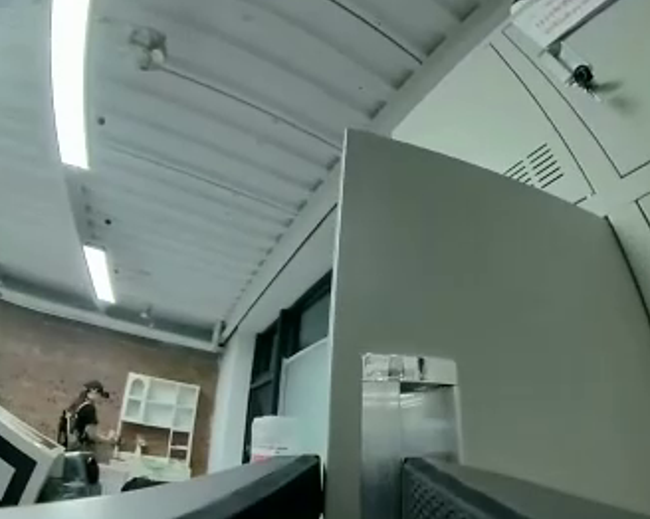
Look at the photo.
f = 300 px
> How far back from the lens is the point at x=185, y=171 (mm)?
2221 millimetres.
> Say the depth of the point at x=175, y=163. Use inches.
84.9 inches.
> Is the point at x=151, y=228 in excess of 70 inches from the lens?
Yes.
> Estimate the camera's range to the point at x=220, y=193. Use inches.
94.4 inches.
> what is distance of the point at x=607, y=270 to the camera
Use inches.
5.9 inches.
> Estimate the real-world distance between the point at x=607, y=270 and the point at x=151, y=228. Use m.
3.257 metres.
